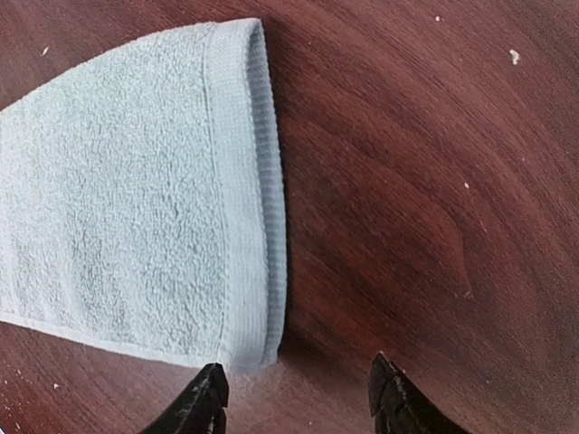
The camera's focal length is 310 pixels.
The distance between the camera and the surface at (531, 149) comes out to 0.085 metres.
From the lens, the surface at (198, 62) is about 0.094 metres away.
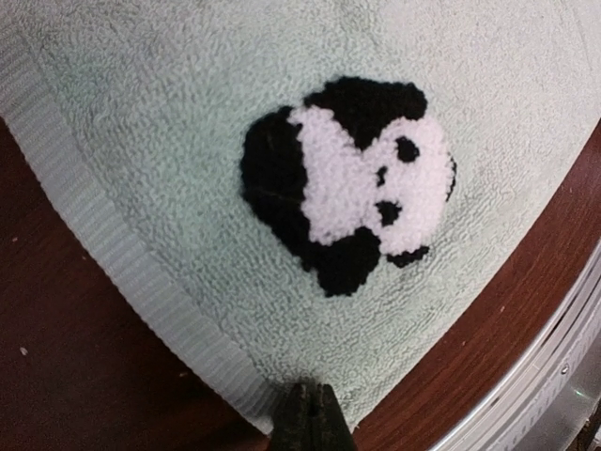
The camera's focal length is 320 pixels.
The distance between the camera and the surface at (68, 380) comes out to 0.066 metres.
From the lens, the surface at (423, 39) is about 0.086 metres away.
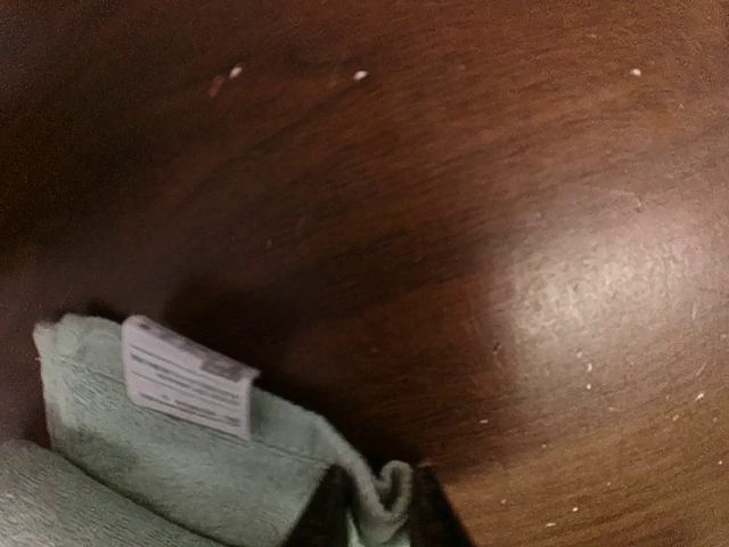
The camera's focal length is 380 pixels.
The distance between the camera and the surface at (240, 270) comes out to 0.079 metres.
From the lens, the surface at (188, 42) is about 0.062 metres away.
